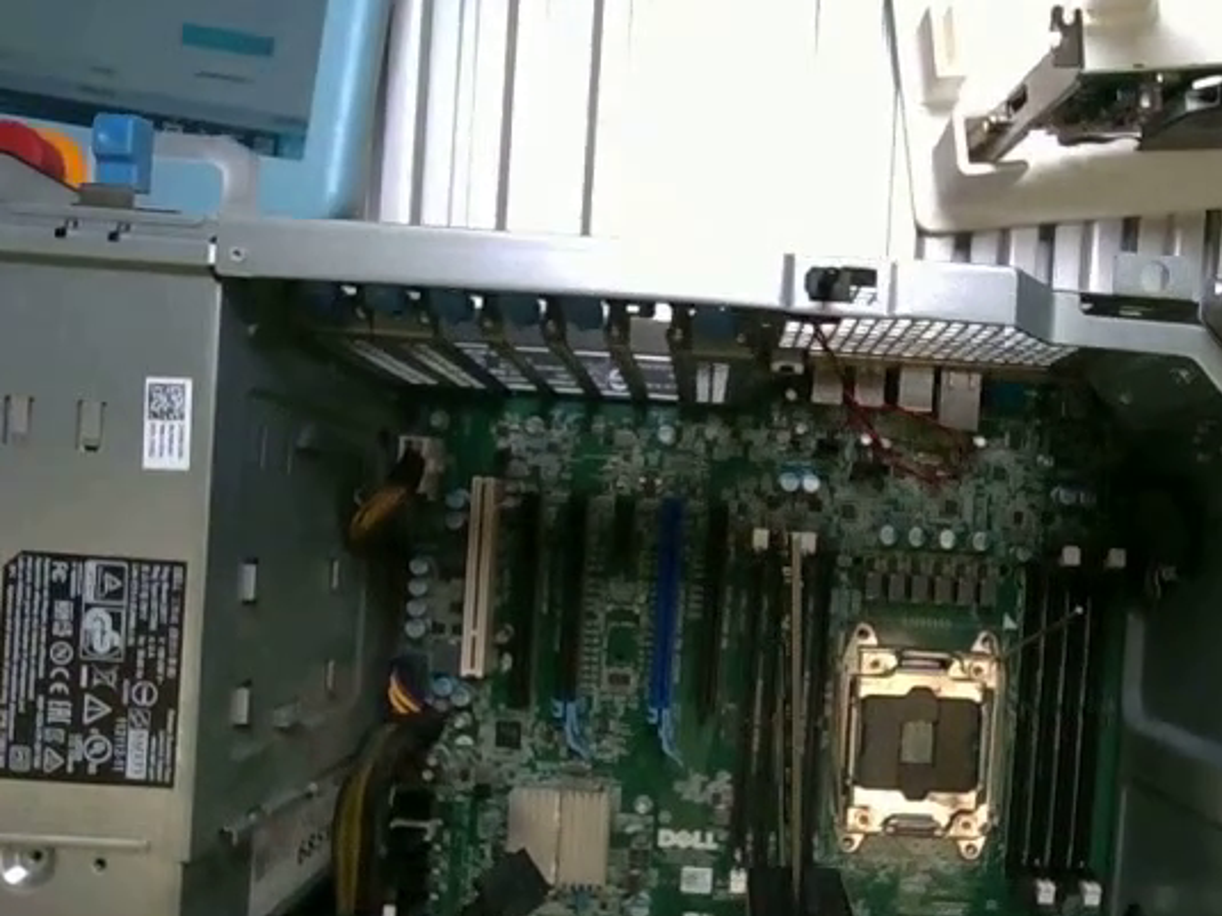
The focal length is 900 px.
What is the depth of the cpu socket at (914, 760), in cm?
40.4
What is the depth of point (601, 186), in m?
0.416
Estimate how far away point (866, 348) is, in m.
0.358
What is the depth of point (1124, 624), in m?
0.405
